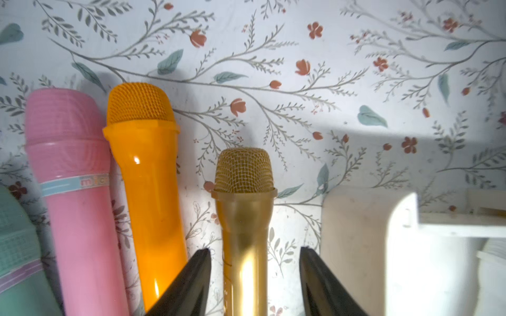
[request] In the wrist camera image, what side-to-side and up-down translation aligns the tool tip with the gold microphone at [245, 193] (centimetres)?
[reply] left by 0.5 and up by 1.6
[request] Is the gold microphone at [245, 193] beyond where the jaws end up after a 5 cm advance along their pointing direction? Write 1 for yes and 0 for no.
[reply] 0
